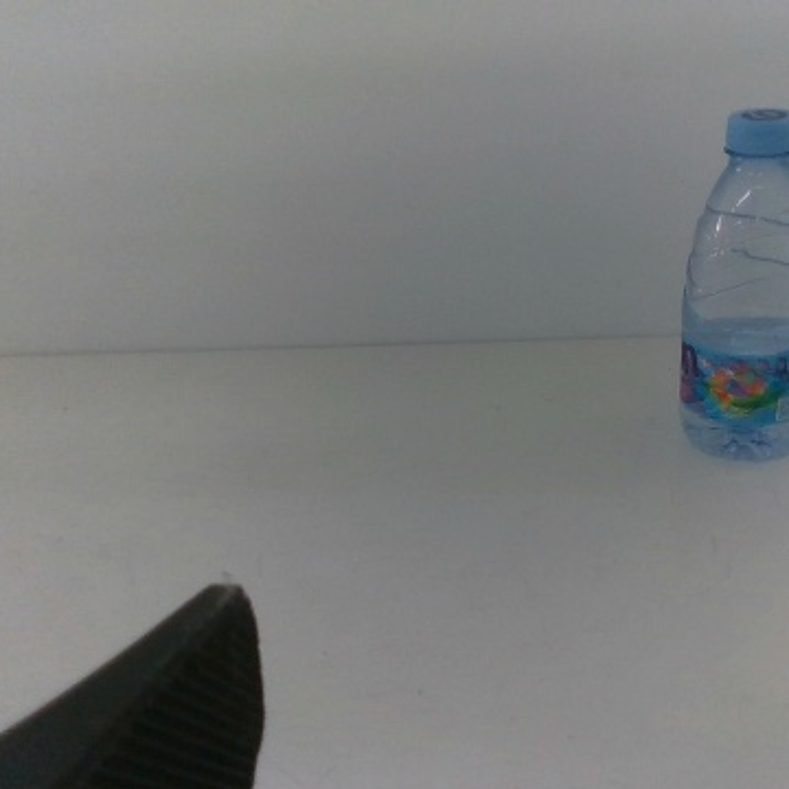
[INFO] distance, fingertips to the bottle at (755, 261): 14.1 inches
